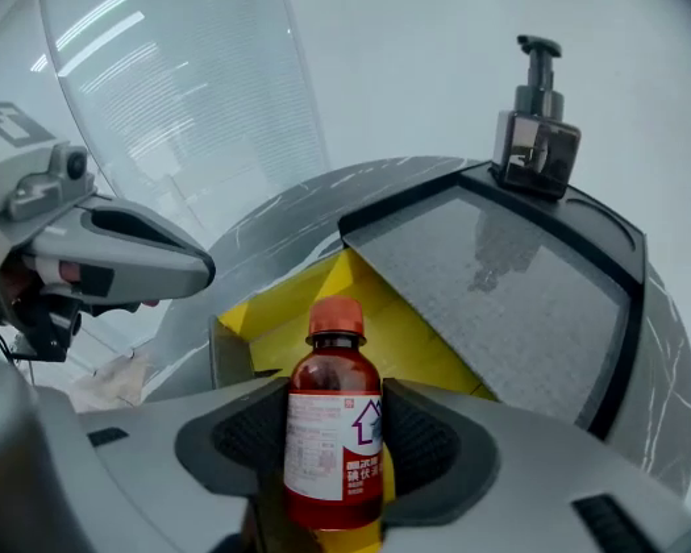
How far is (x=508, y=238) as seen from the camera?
130mm

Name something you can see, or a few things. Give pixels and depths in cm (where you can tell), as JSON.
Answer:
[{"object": "small brown bottle", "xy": [333, 428], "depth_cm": 6.7}, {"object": "box", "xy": [415, 336], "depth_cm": 15.3}, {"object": "black pump dispenser", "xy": [538, 111]}]

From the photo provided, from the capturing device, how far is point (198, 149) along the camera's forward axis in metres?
0.75

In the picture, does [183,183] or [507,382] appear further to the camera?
[183,183]

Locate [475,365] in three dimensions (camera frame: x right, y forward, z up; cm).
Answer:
(6.2, 8.0, -4.2)

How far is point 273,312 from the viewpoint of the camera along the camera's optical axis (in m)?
0.17

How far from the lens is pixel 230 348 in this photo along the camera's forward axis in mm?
143

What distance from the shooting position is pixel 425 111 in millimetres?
559

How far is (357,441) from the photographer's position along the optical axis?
6.7cm

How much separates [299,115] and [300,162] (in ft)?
0.84

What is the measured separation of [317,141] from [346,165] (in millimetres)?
223

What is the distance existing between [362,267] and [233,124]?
1084 mm

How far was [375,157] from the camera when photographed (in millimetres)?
967

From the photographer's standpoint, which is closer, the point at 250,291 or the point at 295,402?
the point at 295,402

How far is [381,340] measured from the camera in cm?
15.7

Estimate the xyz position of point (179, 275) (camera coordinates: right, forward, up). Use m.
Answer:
(-0.096, 0.095, 0.001)

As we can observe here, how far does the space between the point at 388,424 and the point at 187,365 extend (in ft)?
0.71

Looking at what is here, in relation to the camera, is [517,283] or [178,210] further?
[178,210]
